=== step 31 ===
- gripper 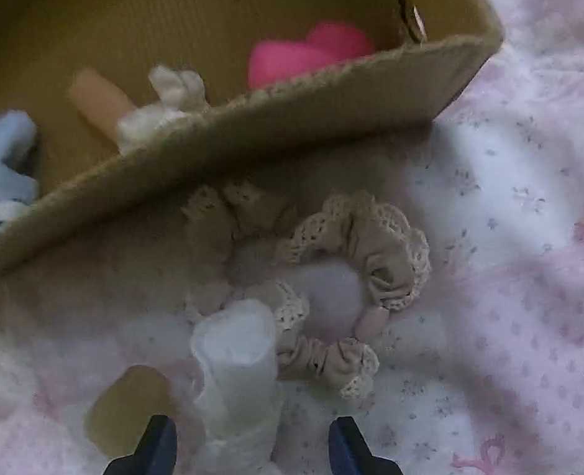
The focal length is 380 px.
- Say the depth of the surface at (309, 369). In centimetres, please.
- 11.1 centimetres
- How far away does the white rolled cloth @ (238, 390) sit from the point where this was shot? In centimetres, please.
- 8.7 centimetres
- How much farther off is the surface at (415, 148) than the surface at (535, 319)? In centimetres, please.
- 2.6 centimetres
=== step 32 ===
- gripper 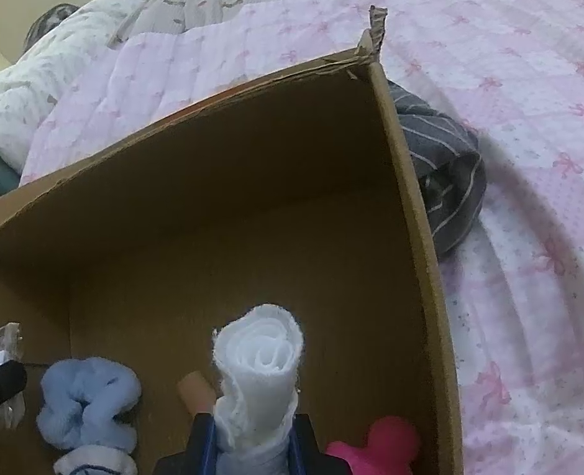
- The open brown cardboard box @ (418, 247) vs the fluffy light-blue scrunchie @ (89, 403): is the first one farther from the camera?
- no
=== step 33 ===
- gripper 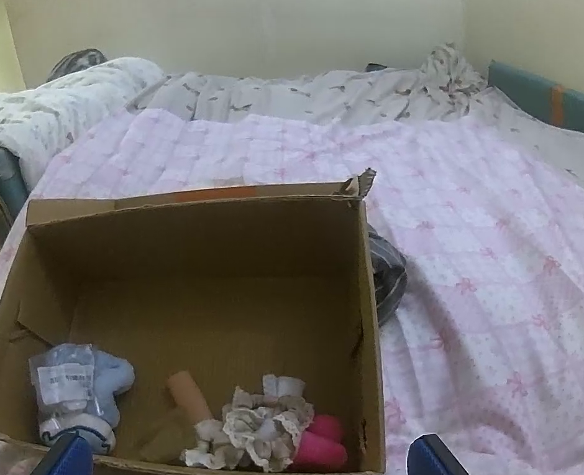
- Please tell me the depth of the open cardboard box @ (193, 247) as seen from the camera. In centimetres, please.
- 31.8 centimetres
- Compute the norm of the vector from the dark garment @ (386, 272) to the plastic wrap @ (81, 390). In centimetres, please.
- 29.4 centimetres
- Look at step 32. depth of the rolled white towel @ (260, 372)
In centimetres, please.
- 8.3 centimetres
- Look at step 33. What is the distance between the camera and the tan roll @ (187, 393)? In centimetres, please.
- 27.7 centimetres
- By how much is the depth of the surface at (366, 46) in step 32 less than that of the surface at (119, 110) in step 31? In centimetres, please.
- 2.8 centimetres
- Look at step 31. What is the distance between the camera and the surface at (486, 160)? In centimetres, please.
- 11.0 centimetres
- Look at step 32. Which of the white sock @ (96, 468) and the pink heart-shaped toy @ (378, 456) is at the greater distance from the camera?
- the white sock
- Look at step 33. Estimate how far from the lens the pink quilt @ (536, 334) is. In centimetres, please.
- 32.2 centimetres
